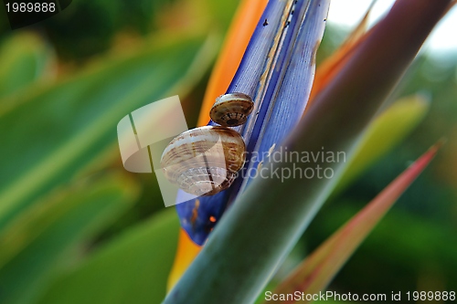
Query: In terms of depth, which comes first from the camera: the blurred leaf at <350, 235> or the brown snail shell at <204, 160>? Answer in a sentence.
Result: Comparing the blurred leaf at <350, 235> with the brown snail shell at <204, 160>, the nearer to the camera is the brown snail shell.
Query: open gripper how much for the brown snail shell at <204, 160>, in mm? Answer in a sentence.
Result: The width across the brown snail shell at <204, 160> works out to 16 mm.
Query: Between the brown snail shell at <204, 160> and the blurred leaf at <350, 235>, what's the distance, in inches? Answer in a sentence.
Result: As the crow flies, the brown snail shell at <204, 160> to the blurred leaf at <350, 235> is 2 in.
